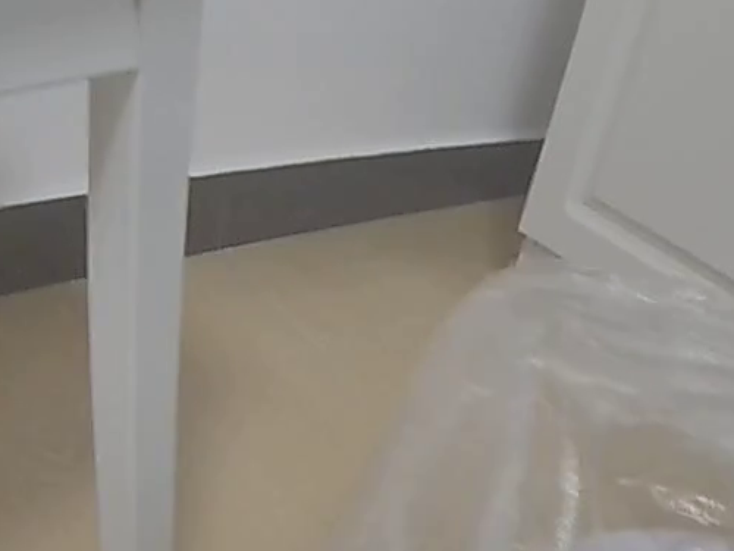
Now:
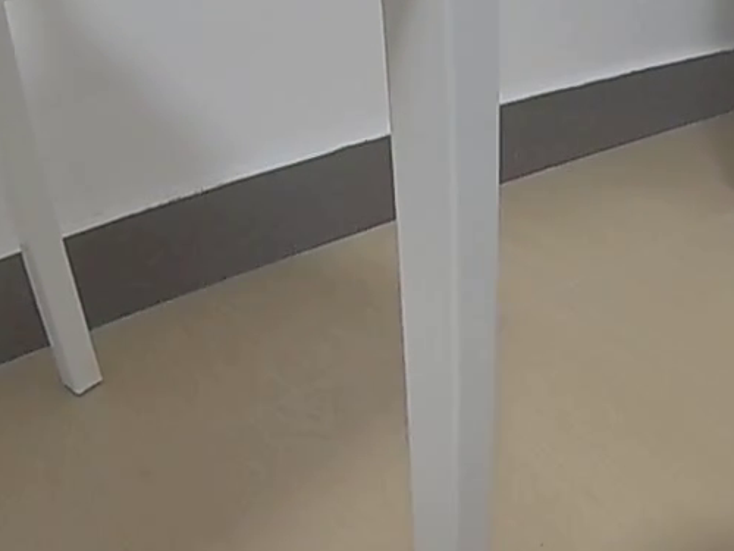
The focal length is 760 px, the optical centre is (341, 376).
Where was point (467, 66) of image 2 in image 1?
[152, 206]
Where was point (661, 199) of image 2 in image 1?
[428, 273]
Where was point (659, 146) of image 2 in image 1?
[434, 221]
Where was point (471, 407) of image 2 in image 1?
[149, 481]
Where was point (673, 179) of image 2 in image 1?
[438, 256]
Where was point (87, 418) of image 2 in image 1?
out of view
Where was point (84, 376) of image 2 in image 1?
out of view
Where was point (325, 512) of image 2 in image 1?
[48, 541]
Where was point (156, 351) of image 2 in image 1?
out of view
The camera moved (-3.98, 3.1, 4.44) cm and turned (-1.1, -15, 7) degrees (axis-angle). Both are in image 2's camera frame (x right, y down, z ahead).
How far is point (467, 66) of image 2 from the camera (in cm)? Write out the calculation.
Match in image 1: (152, 206)
Lens distortion: too large to triangulate
Depth ≈ 20.5 cm
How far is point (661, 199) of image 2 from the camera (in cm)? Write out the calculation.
Match in image 1: (428, 273)
Lens distortion: too large to triangulate
Depth ≈ 78.8 cm
